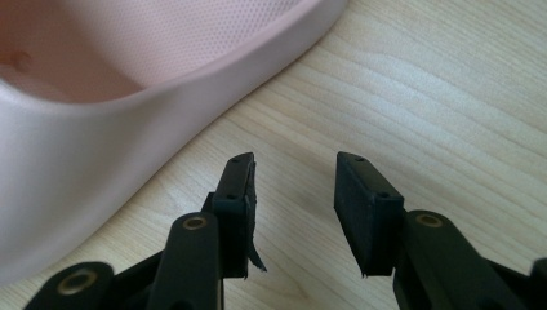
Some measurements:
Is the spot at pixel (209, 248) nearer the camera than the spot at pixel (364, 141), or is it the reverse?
The nearer one is the spot at pixel (209, 248).

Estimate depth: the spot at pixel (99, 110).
3.5 in.

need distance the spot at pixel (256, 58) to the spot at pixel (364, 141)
About 2.7 in.

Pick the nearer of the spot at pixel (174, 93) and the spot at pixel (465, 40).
The spot at pixel (174, 93), by the look of it.

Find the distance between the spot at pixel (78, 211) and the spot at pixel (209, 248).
3.8 in

